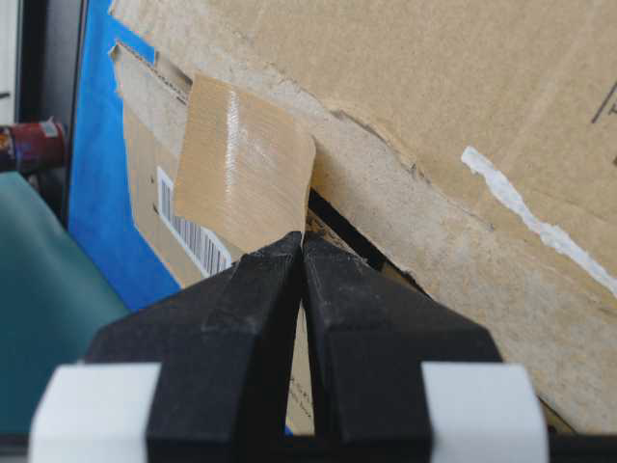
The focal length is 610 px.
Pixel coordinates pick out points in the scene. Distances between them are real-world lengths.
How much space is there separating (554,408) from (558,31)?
7.5cm

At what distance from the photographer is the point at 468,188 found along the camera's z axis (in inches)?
5.35

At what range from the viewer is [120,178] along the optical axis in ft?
1.750

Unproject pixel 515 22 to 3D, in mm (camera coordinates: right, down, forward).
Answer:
(44, -41, 123)

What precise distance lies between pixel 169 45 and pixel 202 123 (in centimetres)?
4.3

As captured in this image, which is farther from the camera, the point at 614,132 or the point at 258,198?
the point at 258,198

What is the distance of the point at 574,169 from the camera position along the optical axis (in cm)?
11.7

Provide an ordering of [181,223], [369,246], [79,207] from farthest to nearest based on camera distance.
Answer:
[79,207] → [181,223] → [369,246]

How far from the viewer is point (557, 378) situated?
123mm

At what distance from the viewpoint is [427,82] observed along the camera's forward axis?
0.141 metres

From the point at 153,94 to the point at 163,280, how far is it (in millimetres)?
291

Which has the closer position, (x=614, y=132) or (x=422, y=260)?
(x=614, y=132)

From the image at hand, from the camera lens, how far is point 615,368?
0.115 metres

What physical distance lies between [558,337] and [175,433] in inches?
3.50

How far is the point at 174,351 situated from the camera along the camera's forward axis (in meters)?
0.072

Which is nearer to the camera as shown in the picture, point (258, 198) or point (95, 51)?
point (258, 198)

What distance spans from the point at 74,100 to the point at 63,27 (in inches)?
2.70

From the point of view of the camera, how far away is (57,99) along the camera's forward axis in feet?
2.053

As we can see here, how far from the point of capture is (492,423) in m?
0.064

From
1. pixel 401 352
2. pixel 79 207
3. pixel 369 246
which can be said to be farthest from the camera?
pixel 79 207

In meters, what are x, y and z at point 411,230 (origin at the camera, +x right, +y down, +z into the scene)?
(0.028, 0.001, 0.149)

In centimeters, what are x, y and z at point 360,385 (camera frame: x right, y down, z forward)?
(0.7, 1.8, 6.8)

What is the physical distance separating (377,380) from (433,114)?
0.286ft
